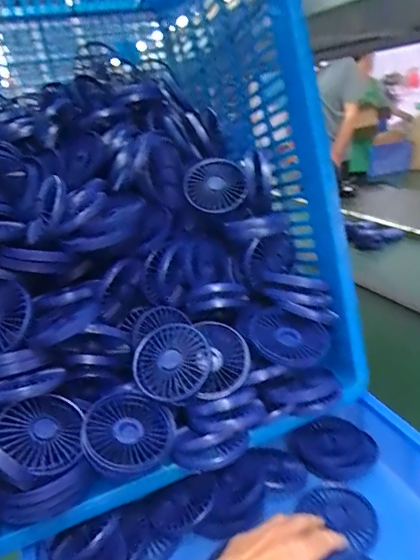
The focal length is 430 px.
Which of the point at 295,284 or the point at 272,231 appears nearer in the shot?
the point at 295,284

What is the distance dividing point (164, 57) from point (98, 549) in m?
0.82

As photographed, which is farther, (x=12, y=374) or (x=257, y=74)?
(x=257, y=74)

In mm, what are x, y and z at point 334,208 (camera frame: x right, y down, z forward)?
(152, -87, 517)

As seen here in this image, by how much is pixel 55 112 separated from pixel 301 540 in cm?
61.7

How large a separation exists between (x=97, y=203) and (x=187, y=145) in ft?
0.87

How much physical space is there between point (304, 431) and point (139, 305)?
283mm

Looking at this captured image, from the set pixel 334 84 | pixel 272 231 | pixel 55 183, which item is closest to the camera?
pixel 55 183

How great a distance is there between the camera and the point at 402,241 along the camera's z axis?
1.32 meters

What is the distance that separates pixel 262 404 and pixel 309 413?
65 mm

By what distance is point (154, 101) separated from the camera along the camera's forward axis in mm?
695

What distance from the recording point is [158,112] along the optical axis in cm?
69.6

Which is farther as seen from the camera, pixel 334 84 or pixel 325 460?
pixel 334 84

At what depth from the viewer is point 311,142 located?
0.51 m

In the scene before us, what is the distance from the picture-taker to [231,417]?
0.45 m

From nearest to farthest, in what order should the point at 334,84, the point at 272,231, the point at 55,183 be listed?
1. the point at 55,183
2. the point at 272,231
3. the point at 334,84

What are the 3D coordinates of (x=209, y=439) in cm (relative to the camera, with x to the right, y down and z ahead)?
(0.0, 16.6, 44.3)

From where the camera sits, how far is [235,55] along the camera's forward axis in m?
0.62

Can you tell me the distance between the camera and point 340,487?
508mm

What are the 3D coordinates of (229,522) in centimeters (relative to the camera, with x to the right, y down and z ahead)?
(2.1, 27.0, 47.6)

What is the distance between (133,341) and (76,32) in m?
0.64

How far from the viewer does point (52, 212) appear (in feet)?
1.55

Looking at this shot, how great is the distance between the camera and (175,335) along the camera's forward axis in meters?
0.49
